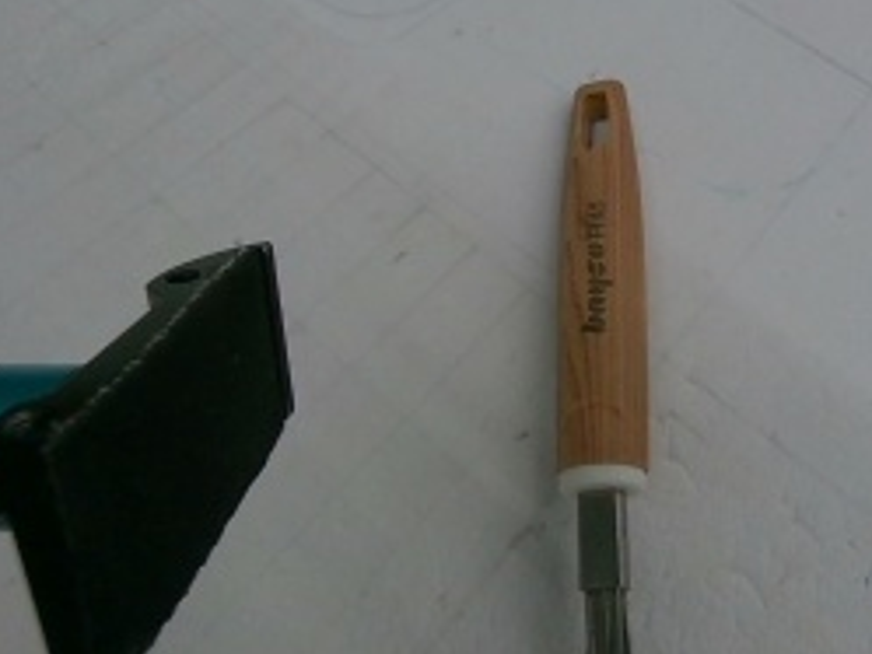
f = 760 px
**Measured side to side, is the wooden handle larger than 9 mm? (Y/N)**
Y.

**Please report the distance between the lens and the wooden handle. In millimetres, please.**
Around 191 mm.

